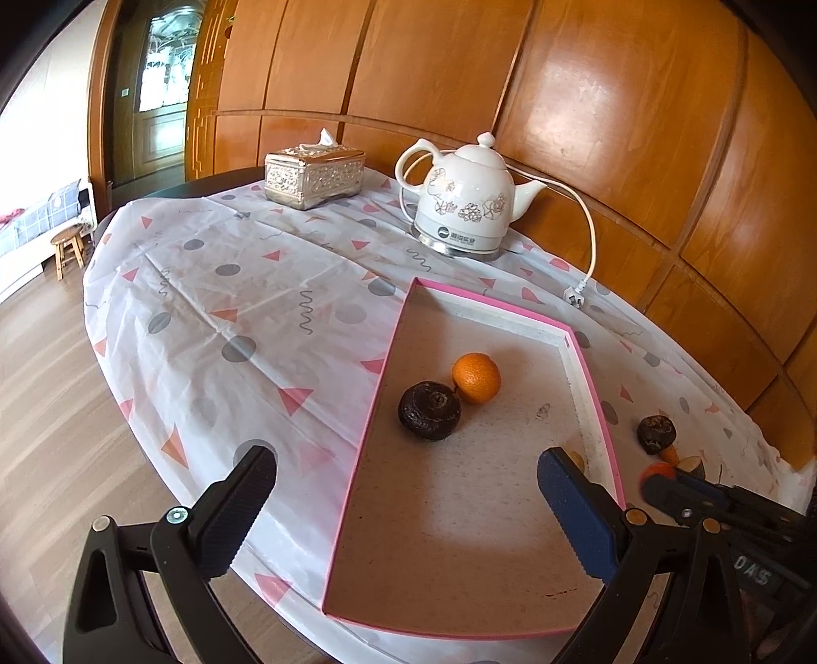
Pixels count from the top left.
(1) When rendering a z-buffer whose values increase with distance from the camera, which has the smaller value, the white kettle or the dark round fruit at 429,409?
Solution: The dark round fruit
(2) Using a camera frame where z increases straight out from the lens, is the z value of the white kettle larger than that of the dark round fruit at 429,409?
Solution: Yes
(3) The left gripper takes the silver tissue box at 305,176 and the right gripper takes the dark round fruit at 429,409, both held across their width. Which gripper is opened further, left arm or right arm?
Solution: Left arm
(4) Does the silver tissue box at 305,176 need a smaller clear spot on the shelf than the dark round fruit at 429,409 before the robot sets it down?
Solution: No
